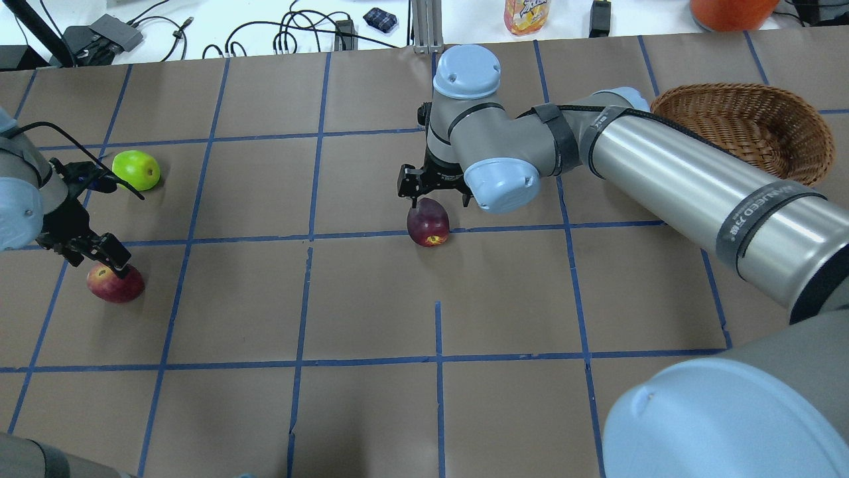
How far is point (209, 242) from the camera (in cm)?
90.2
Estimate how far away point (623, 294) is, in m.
0.816
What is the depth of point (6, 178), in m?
0.516
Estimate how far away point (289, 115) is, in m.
1.025
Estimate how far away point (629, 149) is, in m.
0.447
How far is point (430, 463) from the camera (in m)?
0.718
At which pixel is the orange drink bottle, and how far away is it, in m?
(521, 17), 1.146 m
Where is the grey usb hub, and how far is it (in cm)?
(125, 35), 122.6 cm
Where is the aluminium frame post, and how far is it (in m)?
(426, 14), 0.977 m
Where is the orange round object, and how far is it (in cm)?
(721, 15), 109.9 cm
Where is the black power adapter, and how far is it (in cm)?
(600, 12), 116.6 cm
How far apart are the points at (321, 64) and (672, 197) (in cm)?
90.4
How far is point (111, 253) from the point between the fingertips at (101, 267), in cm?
10.7
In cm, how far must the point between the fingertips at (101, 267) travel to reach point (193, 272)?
14.2
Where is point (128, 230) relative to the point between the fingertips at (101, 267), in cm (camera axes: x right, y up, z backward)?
-3.7, 6.6, -12.8
